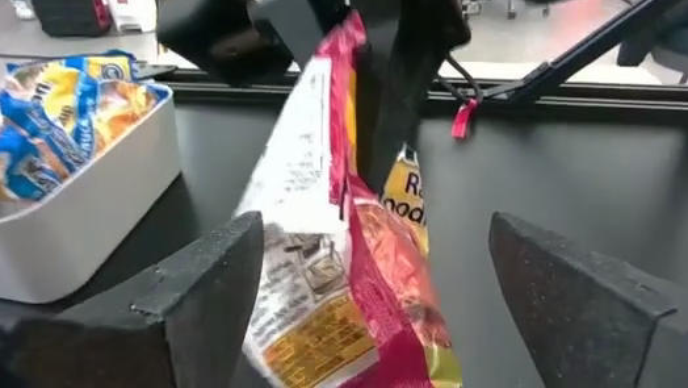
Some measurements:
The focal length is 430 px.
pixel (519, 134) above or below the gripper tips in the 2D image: above
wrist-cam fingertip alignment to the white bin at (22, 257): left: 8.1 inches and down: 3.6 inches
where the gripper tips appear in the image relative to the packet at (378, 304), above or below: above
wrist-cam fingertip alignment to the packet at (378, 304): left: 0.0 inches and down: 0.7 inches
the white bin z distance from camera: 10.3 inches
